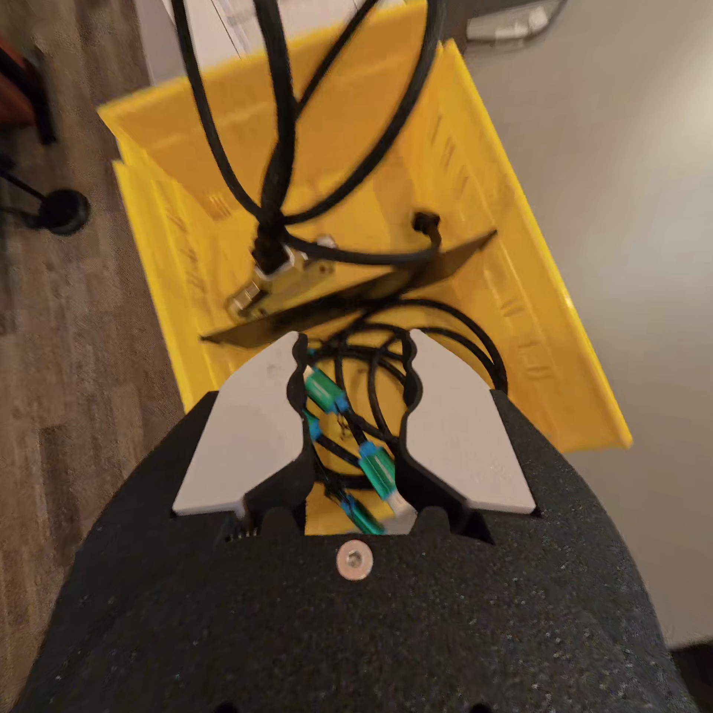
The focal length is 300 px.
The segment joining the metallic adapter @ (285, 280) and the grey counter @ (617, 192) has a length of 304 mm.
The actual distance between the yellow bin @ (513, 308) and the spot at pixel (499, 468) is close to 159 mm.
The distance between the lens and the yellow bin @ (513, 308) is 198 mm.
Of the grey counter @ (617, 192) and the spot at pixel (482, 487), the one in front from the camera's view is the spot at pixel (482, 487).
The distance from the camera to the metallic adapter @ (285, 280) is 225 mm.
The additional distance from the camera to the spot at pixel (104, 296), beyond the spot at pixel (470, 380), is 1387 mm.
